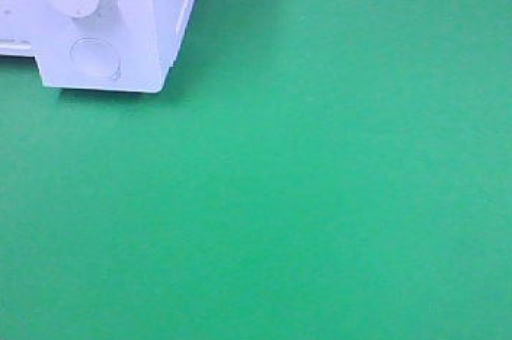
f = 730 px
Would the round button at pixel <95, 57> have to move leftward in the picture to reach its centre?
no

Relative to the round button at pixel <95, 57>, is the camera's pointing error a leftward one?
no

